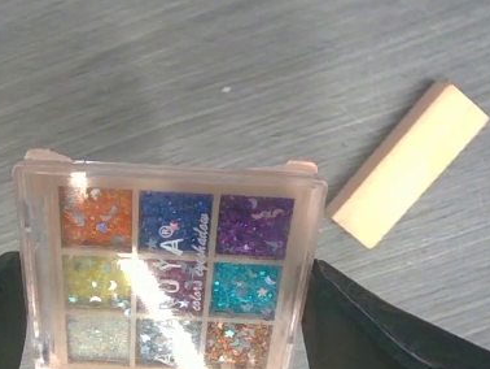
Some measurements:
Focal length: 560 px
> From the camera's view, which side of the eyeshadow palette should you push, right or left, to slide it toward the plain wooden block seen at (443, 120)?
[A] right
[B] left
B
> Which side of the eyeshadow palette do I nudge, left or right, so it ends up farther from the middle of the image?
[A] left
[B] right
B
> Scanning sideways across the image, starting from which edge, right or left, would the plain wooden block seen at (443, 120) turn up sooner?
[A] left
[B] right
B
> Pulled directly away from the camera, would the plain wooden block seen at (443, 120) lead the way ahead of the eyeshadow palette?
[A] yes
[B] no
A
